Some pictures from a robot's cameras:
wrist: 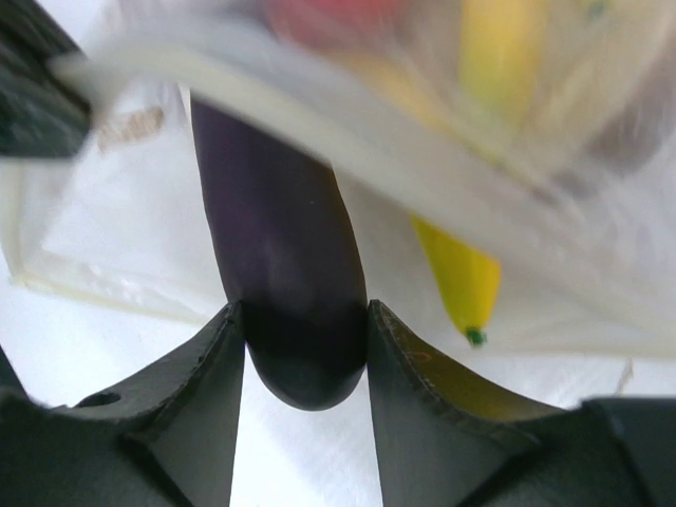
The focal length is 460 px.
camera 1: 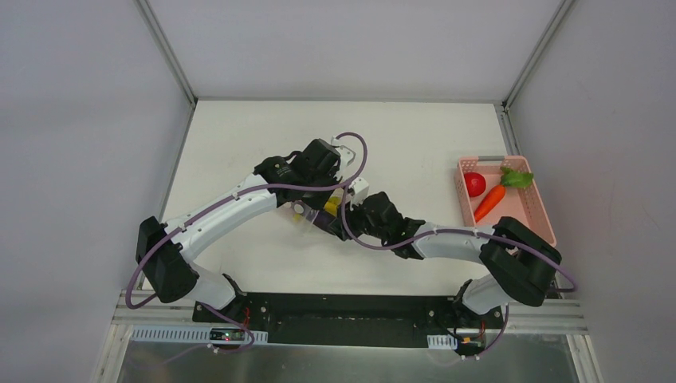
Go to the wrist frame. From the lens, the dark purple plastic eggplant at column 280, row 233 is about 13.3 centimetres away.
